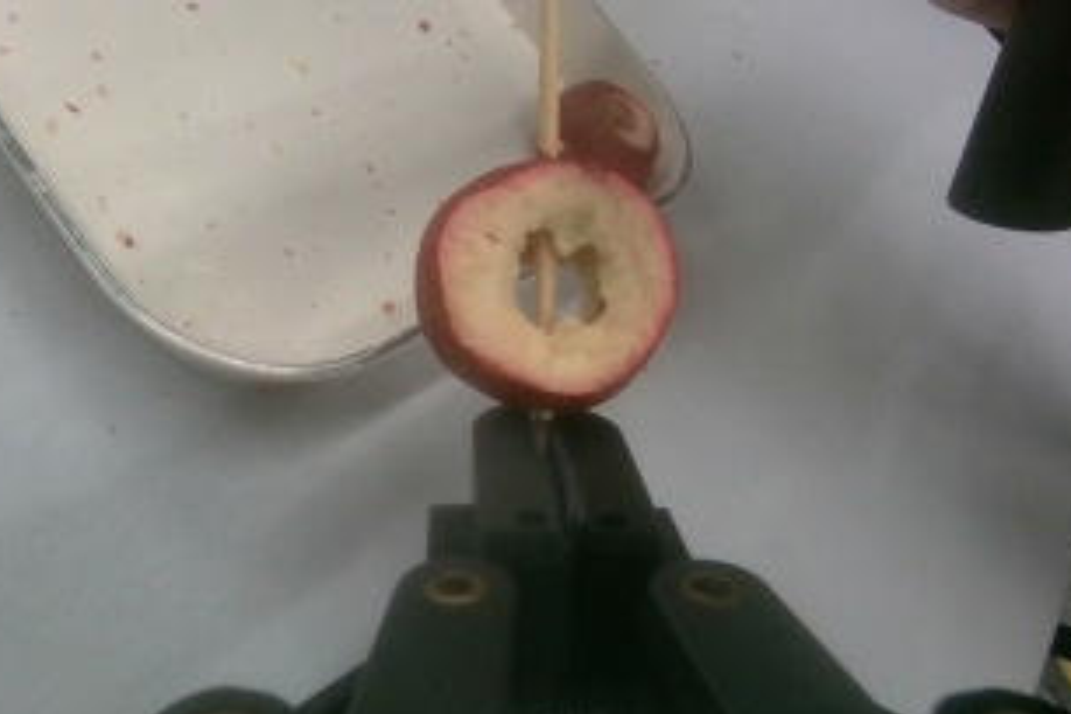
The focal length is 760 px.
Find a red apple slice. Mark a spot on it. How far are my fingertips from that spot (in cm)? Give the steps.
Where the fingertips would meet: pixel (530, 471), depth ≈ 11.4 cm
Red apple slice: pixel (565, 369), depth ≈ 8.8 cm
Forward = object depth − fingertip depth = 8.8 − 11.4 = -2.6 cm
Right of the fingertips ≈ 0.2 cm
Down from the fingertips ≈ -1.3 cm
Total distance = √(forward² + right² + down²) = √((-2.6)² + 0.2² + (-1.3)²) = 2.9 cm
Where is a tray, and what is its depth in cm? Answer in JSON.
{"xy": [239, 138], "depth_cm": 14.9}
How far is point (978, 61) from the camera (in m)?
0.38
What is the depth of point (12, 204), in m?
0.13
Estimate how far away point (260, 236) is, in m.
0.14
